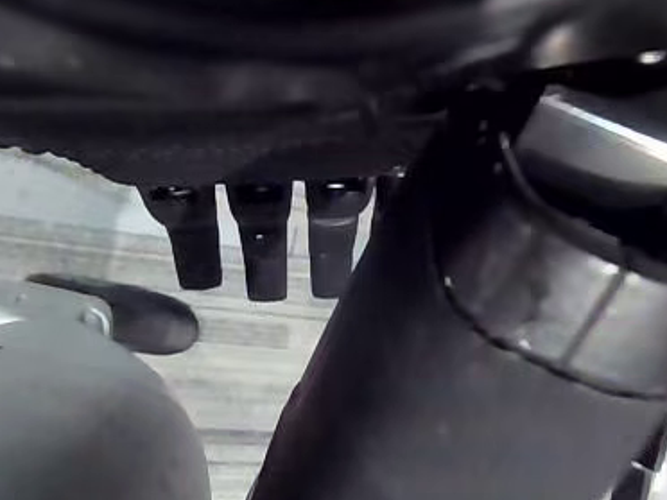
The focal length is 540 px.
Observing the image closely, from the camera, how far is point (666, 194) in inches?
2.36

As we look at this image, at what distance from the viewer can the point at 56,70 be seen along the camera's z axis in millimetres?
61

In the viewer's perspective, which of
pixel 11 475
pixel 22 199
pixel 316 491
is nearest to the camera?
pixel 316 491

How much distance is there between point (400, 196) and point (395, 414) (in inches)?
1.09

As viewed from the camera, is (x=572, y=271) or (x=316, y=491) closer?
(x=572, y=271)

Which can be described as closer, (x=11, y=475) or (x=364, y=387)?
(x=364, y=387)

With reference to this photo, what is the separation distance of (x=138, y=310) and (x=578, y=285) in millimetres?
622

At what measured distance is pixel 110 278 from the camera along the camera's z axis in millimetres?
623

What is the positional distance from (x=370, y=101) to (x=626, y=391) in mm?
45

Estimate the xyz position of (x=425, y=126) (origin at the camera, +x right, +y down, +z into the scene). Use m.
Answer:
(0.012, -0.016, 0.073)

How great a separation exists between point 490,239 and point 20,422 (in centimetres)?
11.5

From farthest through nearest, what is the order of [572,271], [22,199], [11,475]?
[22,199], [11,475], [572,271]

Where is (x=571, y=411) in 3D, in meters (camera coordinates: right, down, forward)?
(0.026, 0.018, 0.061)

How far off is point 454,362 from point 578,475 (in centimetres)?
2.1

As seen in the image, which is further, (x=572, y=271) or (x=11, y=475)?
(x=11, y=475)

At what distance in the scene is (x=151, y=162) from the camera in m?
0.091

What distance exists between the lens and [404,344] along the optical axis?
2.61 inches

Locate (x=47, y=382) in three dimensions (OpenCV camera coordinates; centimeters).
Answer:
(-7.5, 3.5, 14.2)

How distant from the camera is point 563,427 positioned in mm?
62

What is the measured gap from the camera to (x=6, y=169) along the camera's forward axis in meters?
0.578

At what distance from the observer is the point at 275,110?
70 millimetres

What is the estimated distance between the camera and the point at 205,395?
0.681m
